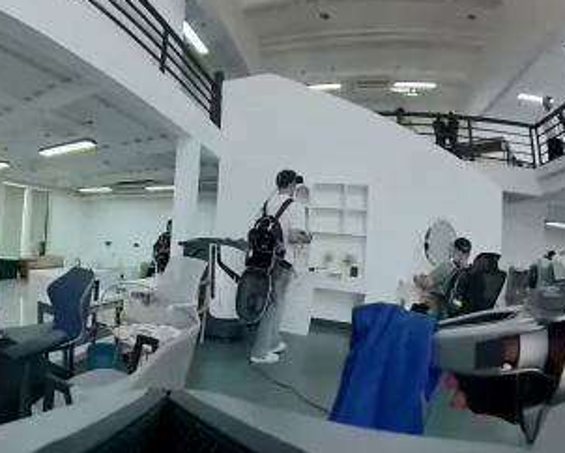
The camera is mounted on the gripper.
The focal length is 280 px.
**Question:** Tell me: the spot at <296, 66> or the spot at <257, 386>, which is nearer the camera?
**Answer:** spot at <257, 386>

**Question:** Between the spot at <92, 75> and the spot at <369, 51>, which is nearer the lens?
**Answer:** spot at <92, 75>

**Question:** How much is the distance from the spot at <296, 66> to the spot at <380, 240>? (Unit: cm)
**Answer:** 583

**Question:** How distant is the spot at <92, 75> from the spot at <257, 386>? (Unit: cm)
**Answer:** 277

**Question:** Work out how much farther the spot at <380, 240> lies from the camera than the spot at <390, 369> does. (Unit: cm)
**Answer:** 370

